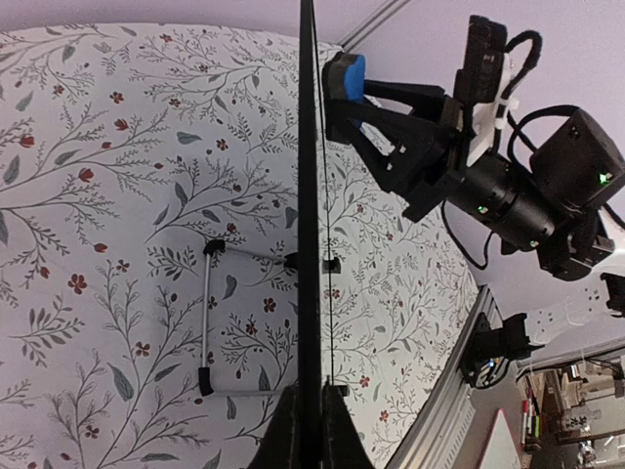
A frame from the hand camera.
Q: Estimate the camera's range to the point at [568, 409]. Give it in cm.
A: Estimated at 71.9 centimeters.
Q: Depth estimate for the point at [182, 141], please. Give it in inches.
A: I'd say 13.9 inches.
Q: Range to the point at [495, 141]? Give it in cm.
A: 20.0 centimeters or so.
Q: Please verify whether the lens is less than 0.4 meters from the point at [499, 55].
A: yes
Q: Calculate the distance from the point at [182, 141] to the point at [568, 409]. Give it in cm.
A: 122.5 centimeters
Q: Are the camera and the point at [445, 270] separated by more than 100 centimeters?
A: no
